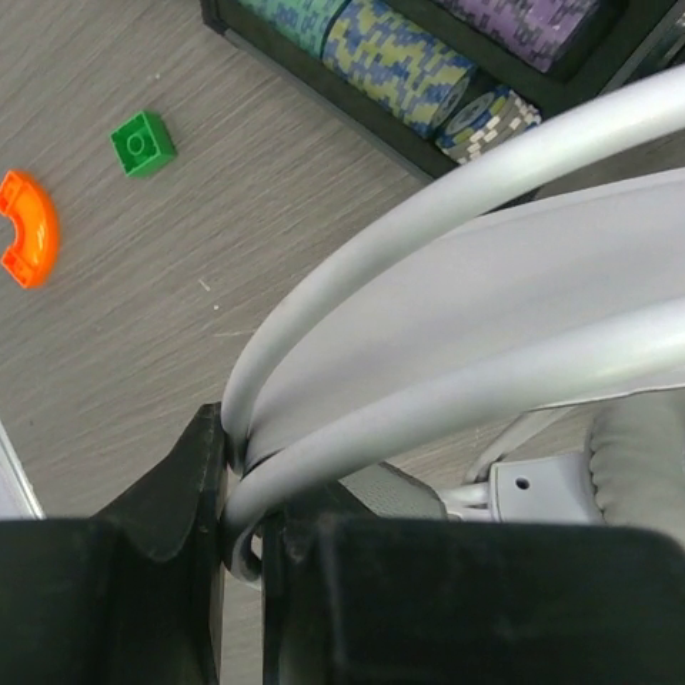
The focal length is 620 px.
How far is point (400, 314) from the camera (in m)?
0.096
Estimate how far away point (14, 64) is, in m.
0.467
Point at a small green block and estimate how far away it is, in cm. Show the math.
Pixel: (143, 146)
Edges: (130, 119), (155, 170)
Span in the image = sqrt((155 - 130)**2 + (170 - 119)**2) = 57 px
Physical span ~ 3.7 cm
Distance from the camera = focal length * physical span / span in the image = 620 * 3.7 / 57 = 40.2 cm
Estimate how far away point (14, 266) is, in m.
0.478
